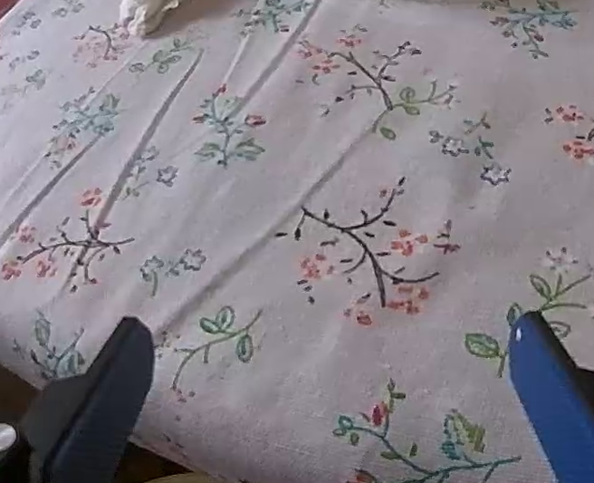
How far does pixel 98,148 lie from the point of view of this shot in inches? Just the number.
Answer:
9.3
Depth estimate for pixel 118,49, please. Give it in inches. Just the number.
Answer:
11.2
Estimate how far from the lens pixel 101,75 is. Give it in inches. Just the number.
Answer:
10.7
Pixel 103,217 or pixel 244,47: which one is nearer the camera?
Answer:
pixel 103,217
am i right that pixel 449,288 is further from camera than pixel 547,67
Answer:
no
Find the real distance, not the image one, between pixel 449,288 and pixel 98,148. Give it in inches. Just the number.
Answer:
6.5
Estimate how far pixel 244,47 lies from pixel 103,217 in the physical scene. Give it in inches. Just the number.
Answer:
4.3
